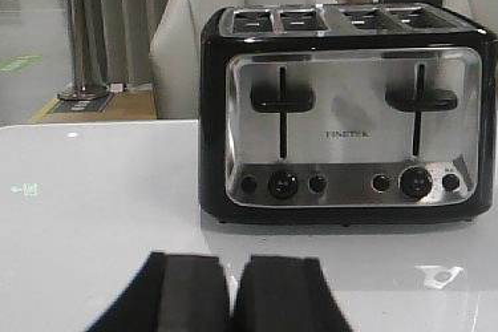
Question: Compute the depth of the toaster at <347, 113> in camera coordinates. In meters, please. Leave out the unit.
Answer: 0.558

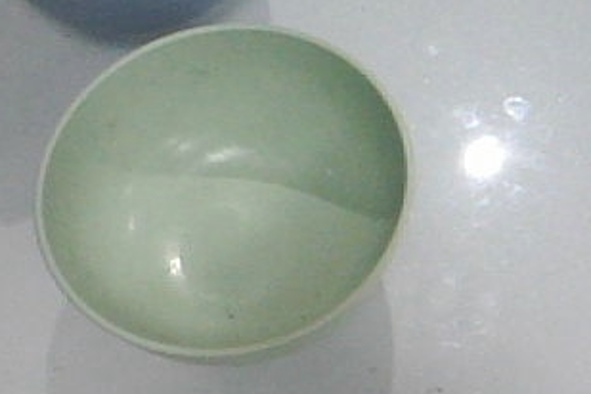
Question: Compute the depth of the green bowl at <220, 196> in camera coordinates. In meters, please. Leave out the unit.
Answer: 0.379

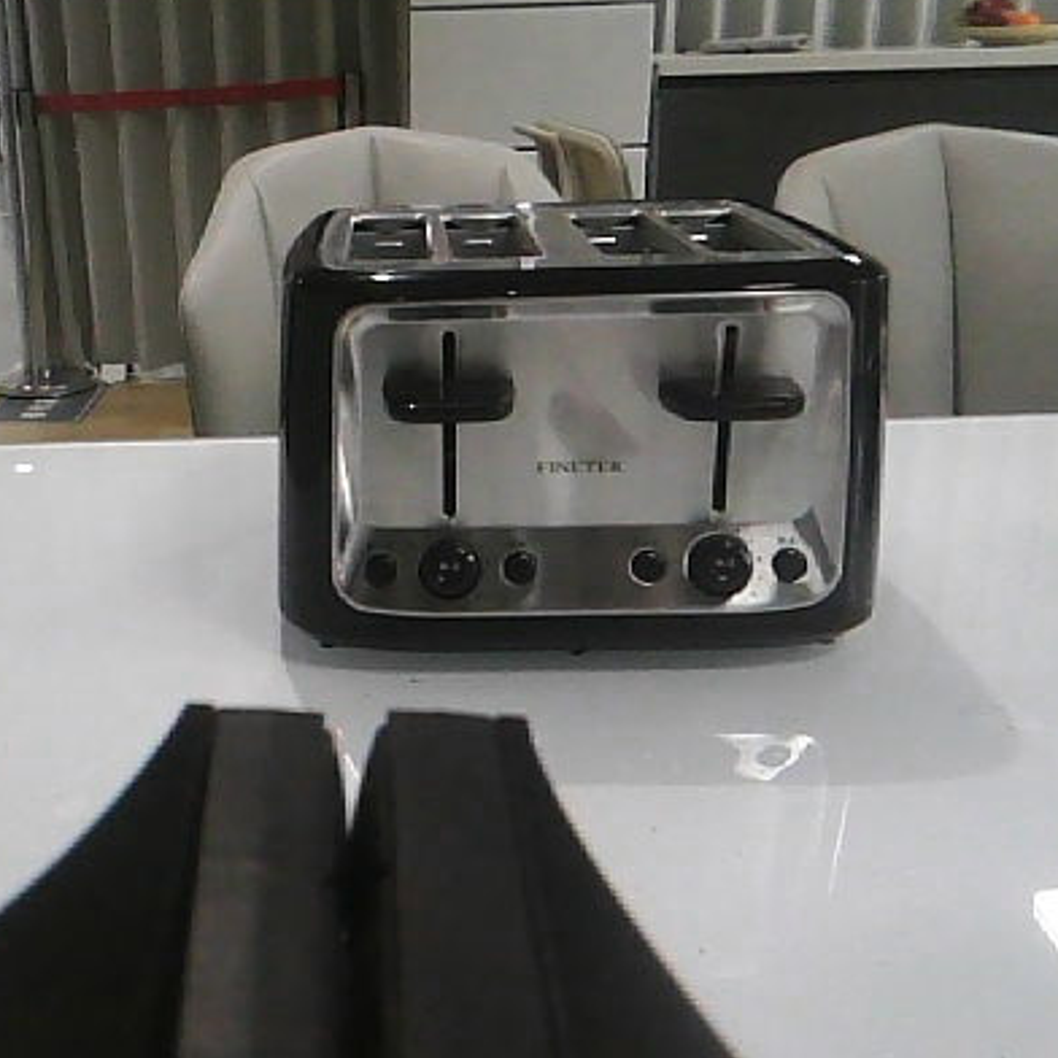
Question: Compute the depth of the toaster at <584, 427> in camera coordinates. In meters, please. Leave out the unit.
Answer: 0.559

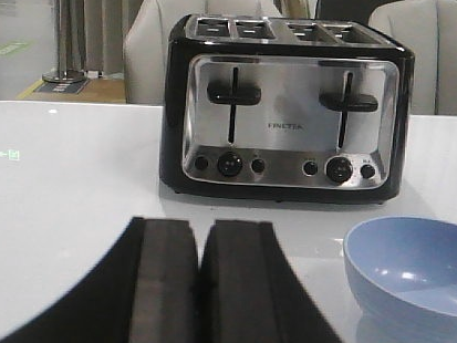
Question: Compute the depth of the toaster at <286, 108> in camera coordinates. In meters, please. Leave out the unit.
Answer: 0.562

